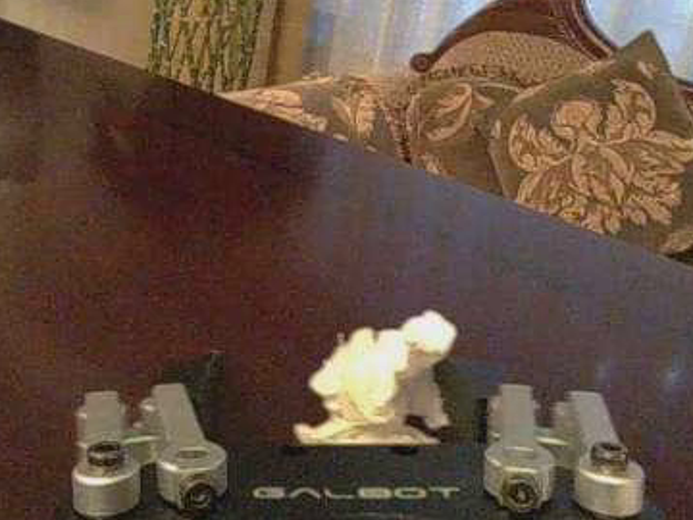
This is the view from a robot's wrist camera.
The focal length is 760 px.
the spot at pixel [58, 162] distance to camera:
14 in
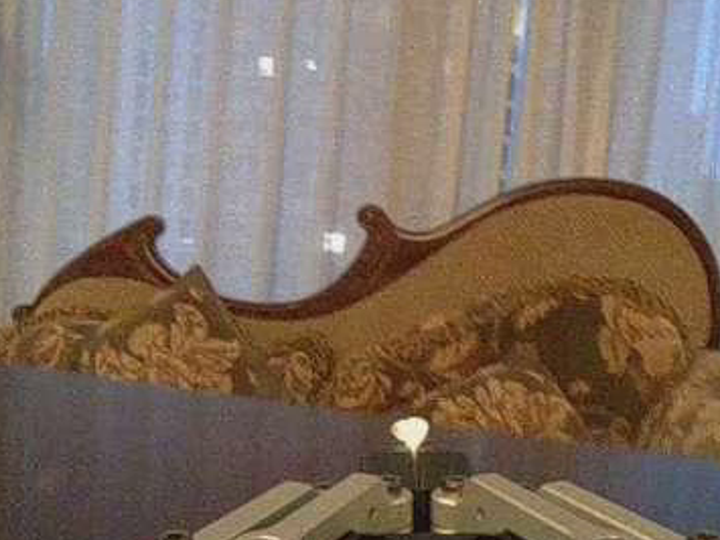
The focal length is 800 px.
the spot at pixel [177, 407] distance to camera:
24 in
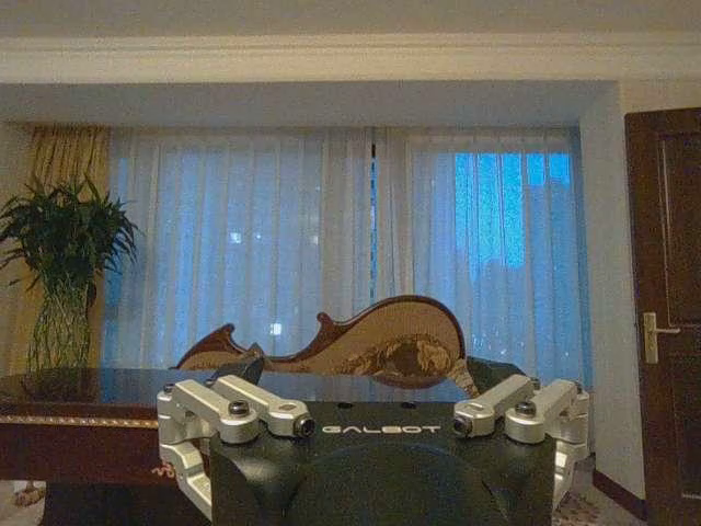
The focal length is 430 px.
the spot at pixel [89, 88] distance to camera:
98 in
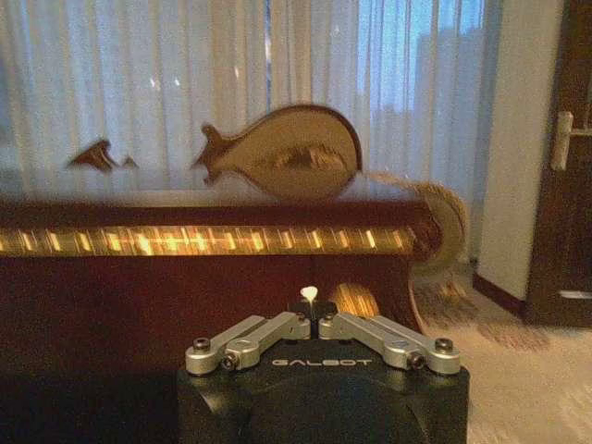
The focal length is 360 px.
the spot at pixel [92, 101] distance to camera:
96 in
